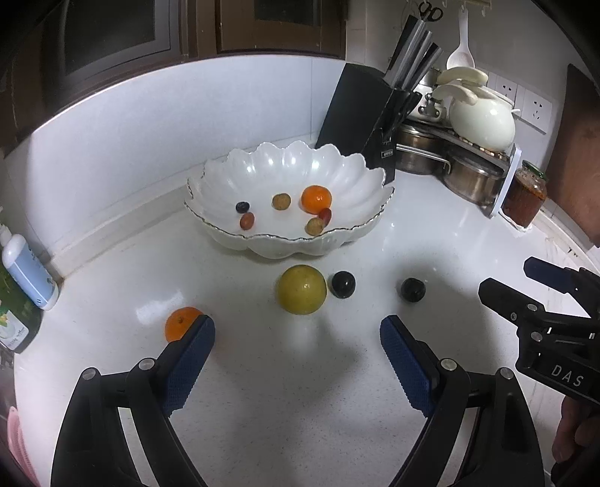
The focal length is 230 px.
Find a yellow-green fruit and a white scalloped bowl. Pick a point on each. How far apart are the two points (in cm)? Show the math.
Yellow-green fruit: at (302, 289), depth ≈ 20.7 cm
White scalloped bowl: at (349, 176), depth ≈ 36.9 cm
Offset across the image ≈ 18.3 cm
Depth offset = 36.9 - 20.7 = 16.2 cm
Distance = √(offset across the image² + depth offset²) = √(18.3² + 16.2²) = 24.4 cm
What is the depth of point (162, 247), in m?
0.300
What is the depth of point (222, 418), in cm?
15.1
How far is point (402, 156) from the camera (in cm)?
45.7
